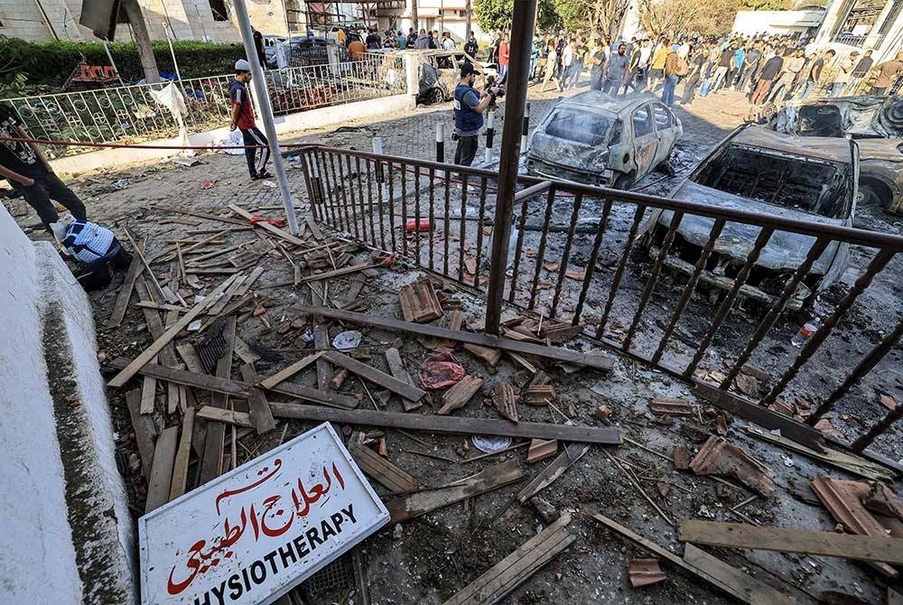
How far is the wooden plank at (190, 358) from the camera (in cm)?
347.1
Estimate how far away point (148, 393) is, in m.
3.087
